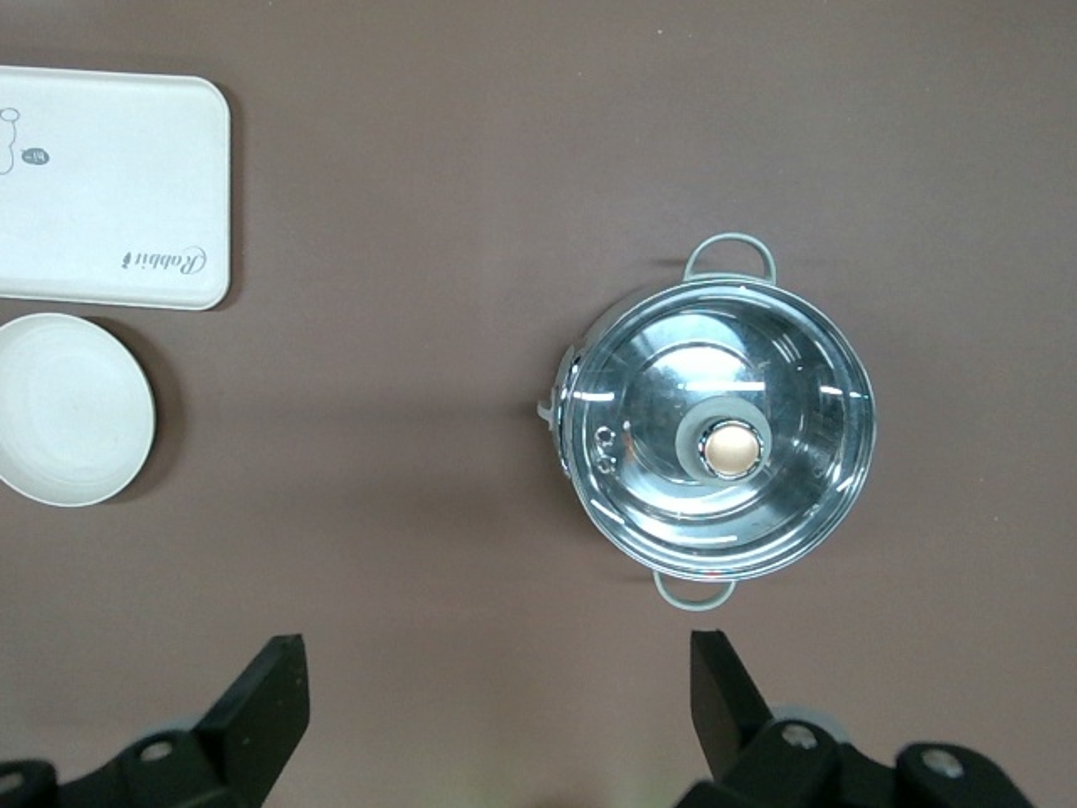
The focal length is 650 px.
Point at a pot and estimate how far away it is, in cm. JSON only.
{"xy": [709, 413], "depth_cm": 47.5}
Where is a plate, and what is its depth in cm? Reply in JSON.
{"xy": [76, 396], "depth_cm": 67.3}
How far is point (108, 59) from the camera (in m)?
0.63
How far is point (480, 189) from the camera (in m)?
0.62
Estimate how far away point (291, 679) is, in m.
0.14
